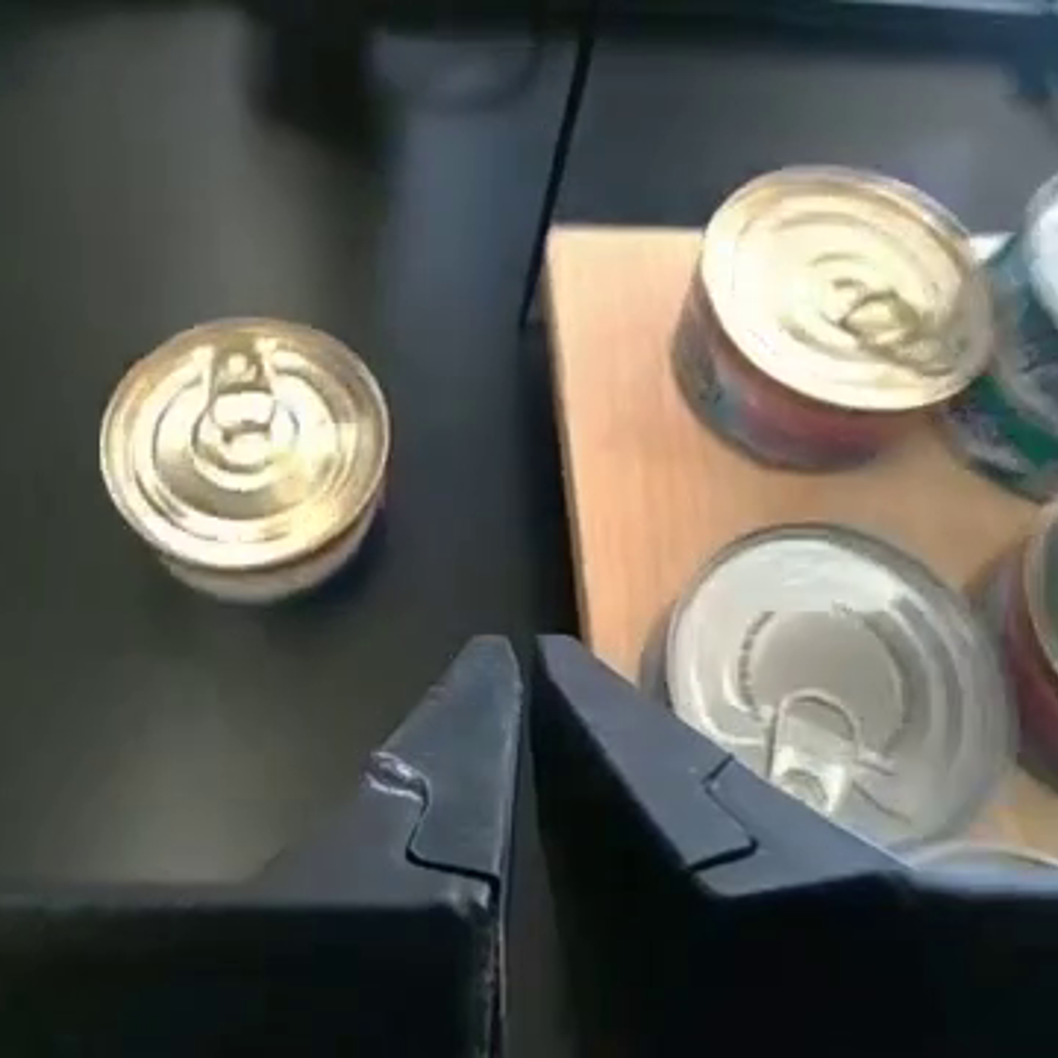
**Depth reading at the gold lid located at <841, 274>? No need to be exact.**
27 centimetres.

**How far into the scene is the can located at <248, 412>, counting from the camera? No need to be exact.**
29 centimetres.

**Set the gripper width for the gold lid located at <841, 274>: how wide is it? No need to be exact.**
8 centimetres.

